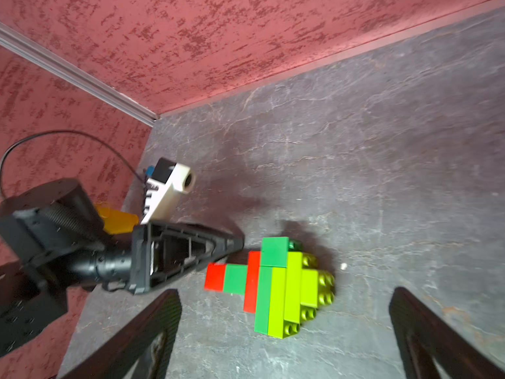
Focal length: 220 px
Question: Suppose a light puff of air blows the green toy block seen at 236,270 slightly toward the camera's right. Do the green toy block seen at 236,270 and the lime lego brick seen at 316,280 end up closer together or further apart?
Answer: Closer together.

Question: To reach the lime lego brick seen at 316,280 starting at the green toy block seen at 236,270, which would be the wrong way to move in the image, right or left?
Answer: Left.

